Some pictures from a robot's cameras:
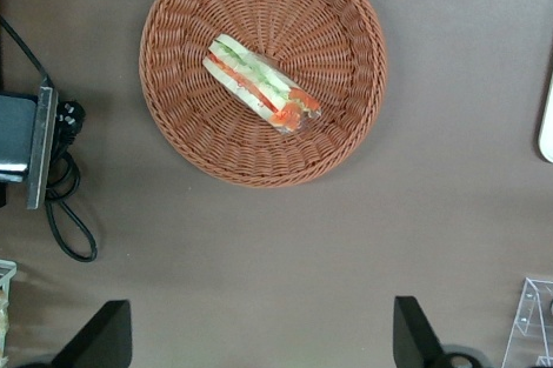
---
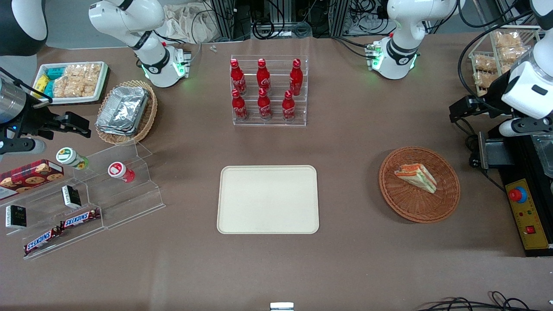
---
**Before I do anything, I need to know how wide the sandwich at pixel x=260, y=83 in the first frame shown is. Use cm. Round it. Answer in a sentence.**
In reality, the sandwich at pixel x=260, y=83 in the first frame shown is 5 centimeters wide.

